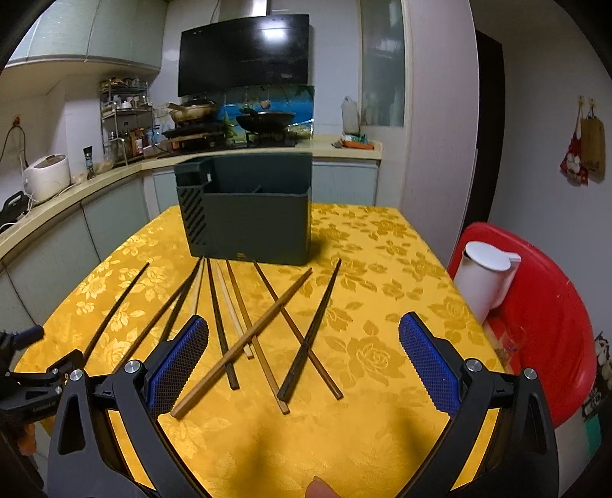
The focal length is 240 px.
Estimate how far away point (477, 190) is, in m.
1.532
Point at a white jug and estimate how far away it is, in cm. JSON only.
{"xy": [485, 274], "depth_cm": 40.9}
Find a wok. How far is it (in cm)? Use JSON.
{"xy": [266, 122], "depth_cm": 103.3}
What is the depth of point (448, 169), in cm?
71.1
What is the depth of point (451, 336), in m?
0.229
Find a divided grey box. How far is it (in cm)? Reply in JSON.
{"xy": [245, 206], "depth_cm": 32.2}
